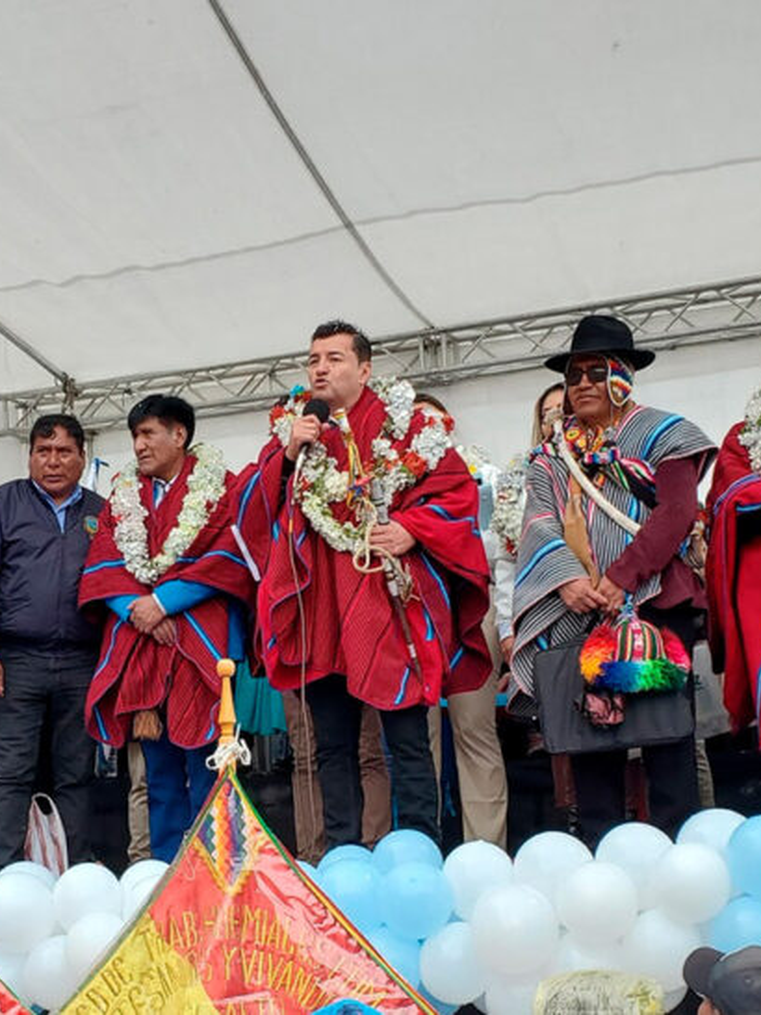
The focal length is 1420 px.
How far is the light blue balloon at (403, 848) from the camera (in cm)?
355.5
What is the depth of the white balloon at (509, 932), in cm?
312.7
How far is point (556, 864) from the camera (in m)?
3.35
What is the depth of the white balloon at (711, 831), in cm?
332.3
